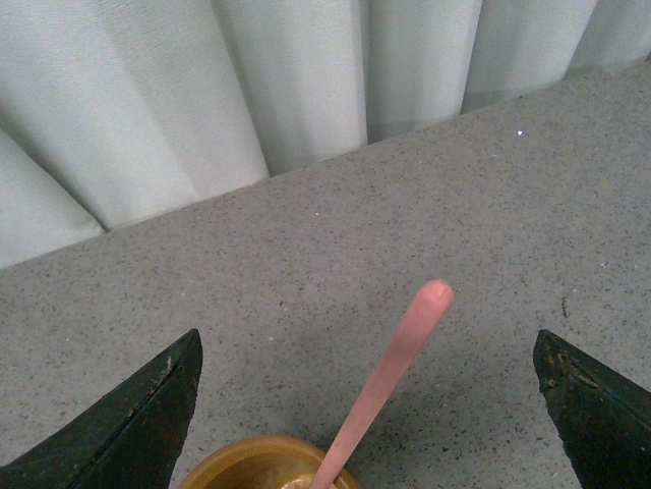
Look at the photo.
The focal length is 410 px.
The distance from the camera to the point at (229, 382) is 29.6 cm.
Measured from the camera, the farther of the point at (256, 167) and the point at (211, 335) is the point at (256, 167).
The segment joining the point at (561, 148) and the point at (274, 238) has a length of 28.4 cm.
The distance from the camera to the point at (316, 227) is 36.2 cm.
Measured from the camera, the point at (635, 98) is 40.5 cm away.
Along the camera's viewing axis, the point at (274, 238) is 36.0 cm out.
